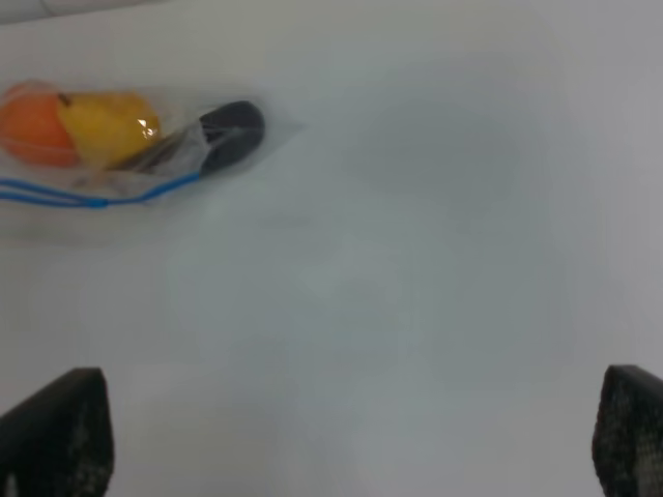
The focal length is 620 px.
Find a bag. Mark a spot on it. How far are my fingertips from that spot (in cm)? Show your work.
Where the fingertips would meet: at (353, 413), depth ≈ 12.0 cm
Bag: at (136, 140), depth ≈ 50.0 cm
Ahead = object depth - fingertip depth = 50.0 - 12.0 = 38.0 cm
Right of the fingertips ≈ -15.9 cm
Down from the fingertips ≈ -12.1 cm
Distance = √(ahead² + right² + down²) = √(38.0² + (-15.9)² + (-12.1)²) = 42.9 cm
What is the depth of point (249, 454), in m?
0.400
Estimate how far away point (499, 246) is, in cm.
41.4
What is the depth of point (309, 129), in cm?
49.5
